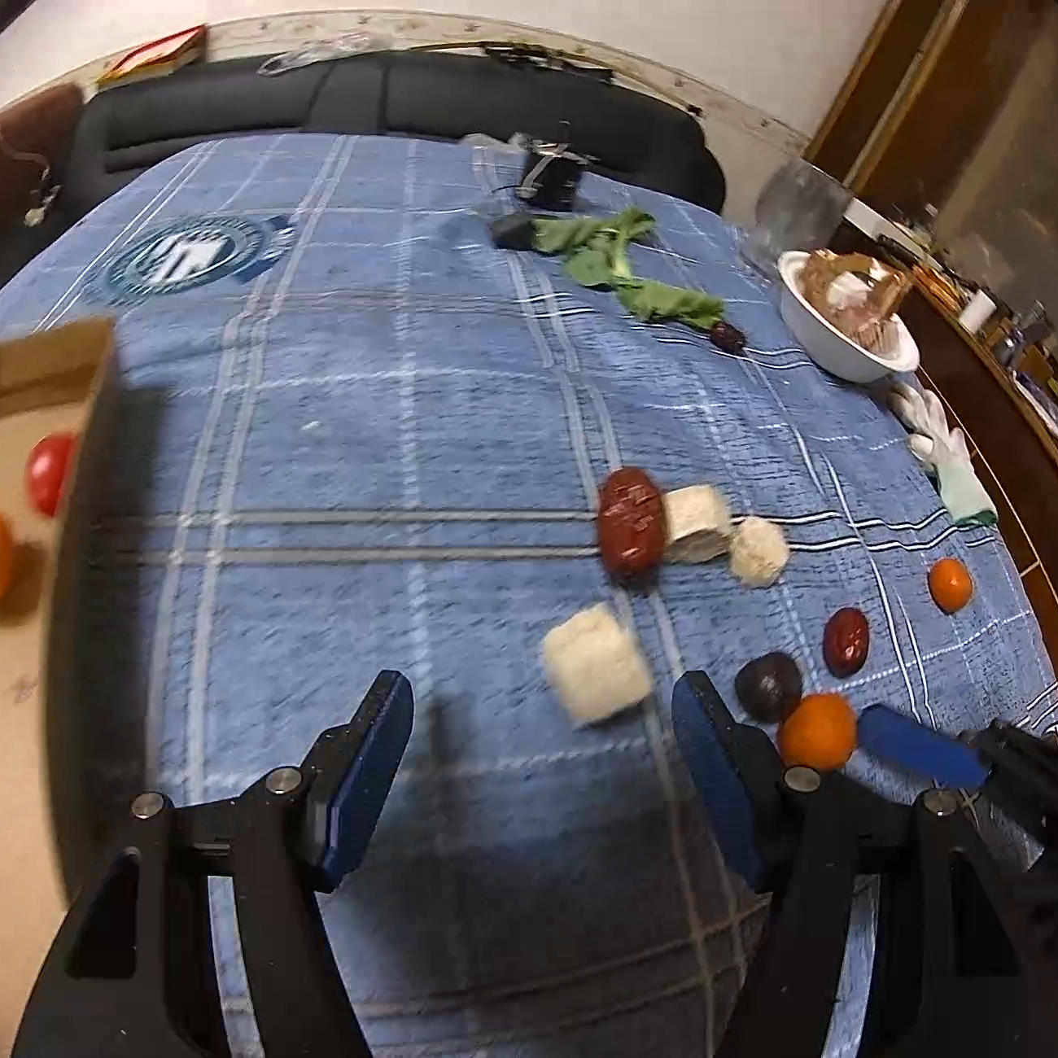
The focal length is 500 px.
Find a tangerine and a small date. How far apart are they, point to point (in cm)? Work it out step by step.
Tangerine: at (819, 736), depth ≈ 14.5 cm
Small date: at (629, 519), depth ≈ 17.2 cm
Difference across the image ≈ 10.0 cm
Depth difference = 17.2 - 14.5 = 2.7 cm
Straight-line distance = √(difference across the image² + depth difference²) = √(10.0² + 2.7²) = 10.4 cm
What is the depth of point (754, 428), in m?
0.256
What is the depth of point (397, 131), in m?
0.815
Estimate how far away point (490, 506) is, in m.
0.182
